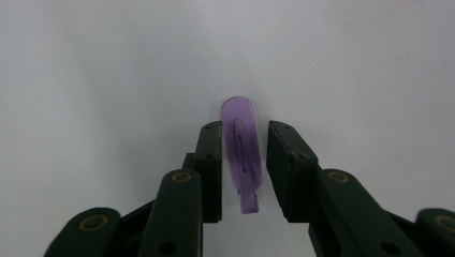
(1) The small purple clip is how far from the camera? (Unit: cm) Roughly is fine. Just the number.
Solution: 10
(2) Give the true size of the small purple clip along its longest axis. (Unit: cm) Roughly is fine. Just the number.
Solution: 5
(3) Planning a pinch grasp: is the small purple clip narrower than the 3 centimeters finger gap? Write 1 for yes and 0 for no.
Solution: 1
